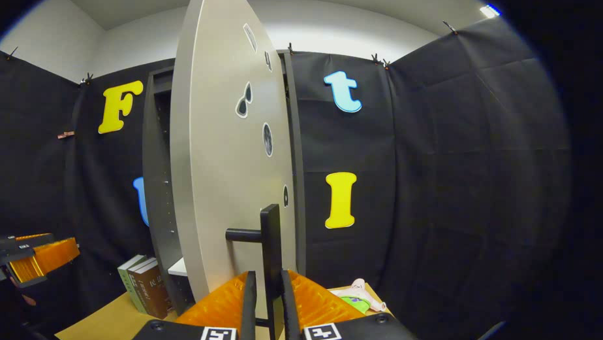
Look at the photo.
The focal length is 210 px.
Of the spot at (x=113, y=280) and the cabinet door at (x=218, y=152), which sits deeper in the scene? The spot at (x=113, y=280) is deeper.
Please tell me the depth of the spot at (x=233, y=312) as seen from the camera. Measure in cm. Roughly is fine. 7 centimetres, roughly.
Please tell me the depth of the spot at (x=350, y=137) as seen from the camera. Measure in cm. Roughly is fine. The spot at (x=350, y=137) sits about 102 centimetres away.
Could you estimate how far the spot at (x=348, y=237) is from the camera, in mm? The camera is 1043 millimetres from the spot at (x=348, y=237).
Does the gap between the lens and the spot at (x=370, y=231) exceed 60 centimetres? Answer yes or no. Yes.
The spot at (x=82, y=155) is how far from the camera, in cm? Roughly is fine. Around 54 centimetres.
